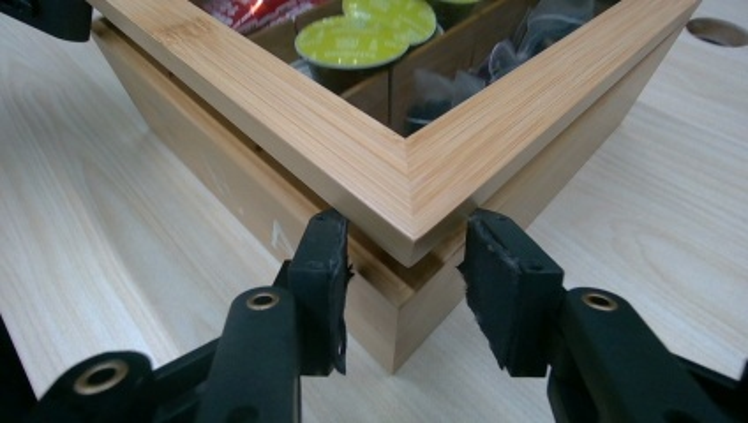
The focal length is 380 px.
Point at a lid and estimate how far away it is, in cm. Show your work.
Location: (341, 43)
Edge pixels: (297, 38), (406, 49)
Span in pixels = √((406 - 297)² + (49 - 38)²) = 110 px
Actual span ≈ 5.1 cm
Distance from the camera = focal length · actual span / span in pixels = 380 · 5.1 / 110 = 17.6 cm
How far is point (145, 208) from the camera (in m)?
0.22
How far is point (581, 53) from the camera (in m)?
0.14
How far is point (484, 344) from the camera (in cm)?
17.2
